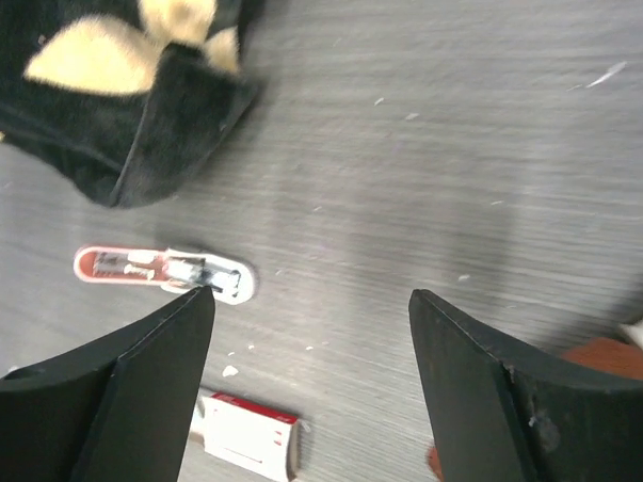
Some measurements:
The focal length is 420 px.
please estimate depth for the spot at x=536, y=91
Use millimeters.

Its depth is about 201 mm.

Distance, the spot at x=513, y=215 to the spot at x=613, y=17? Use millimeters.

Roughly 96 mm.

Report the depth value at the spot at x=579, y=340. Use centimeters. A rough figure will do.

The depth is 20 cm.

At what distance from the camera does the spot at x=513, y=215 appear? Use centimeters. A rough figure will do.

I'd say 21 cm.

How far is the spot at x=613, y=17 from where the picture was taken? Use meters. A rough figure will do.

Maybe 0.19 m.

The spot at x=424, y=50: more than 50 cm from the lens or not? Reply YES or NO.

NO

